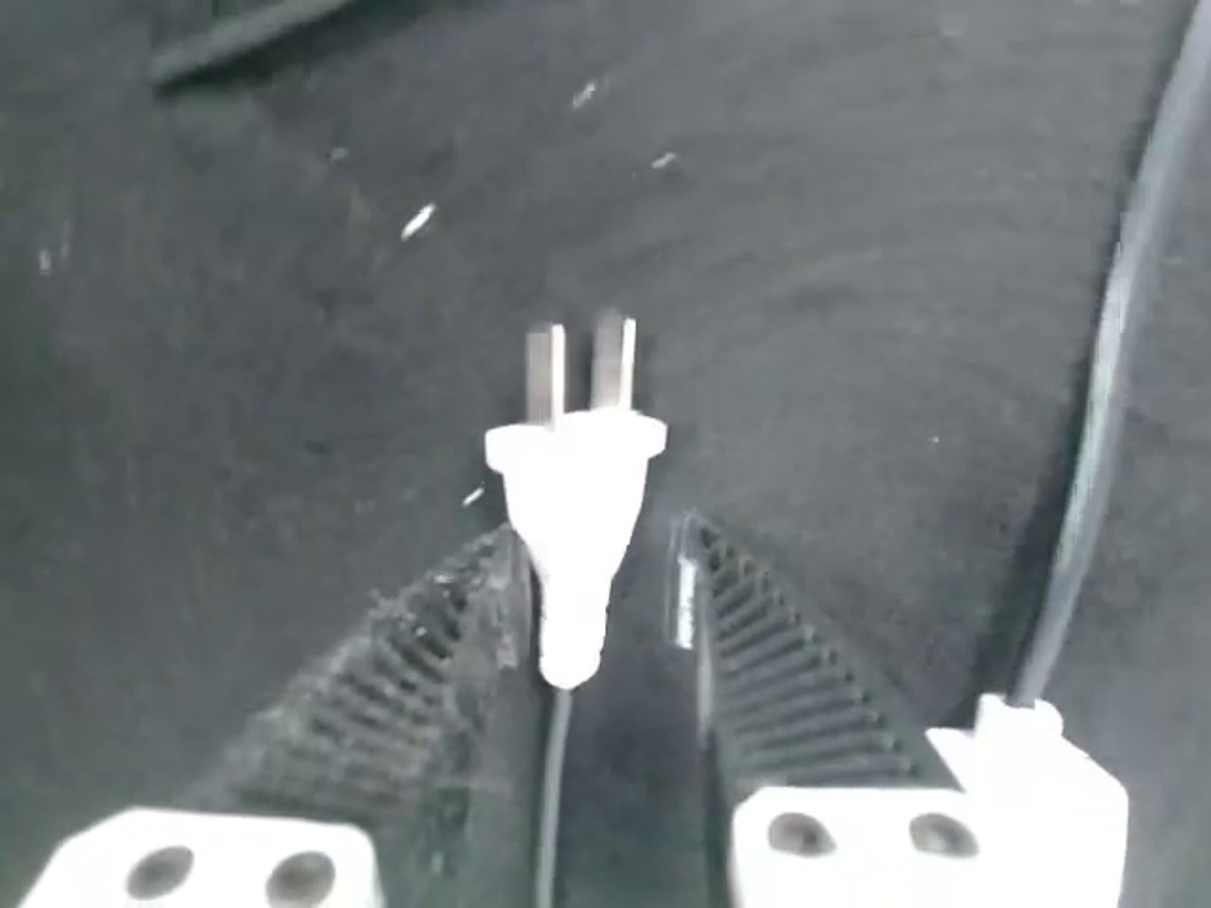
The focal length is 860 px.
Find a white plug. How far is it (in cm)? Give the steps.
Position in the image: (574, 468)
Opposite edges: (502, 476), (636, 516)
Span in pixels = sqrt((636 - 502)**2 + (516 - 476)**2) = 140 px
Real span ~ 1.9 cm
Distance = focal length * real span / span in pixels = 860 * 1.9 / 140 = 11.7 cm
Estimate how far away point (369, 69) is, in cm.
11.4
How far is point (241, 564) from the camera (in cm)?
12.4
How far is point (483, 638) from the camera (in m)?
0.105
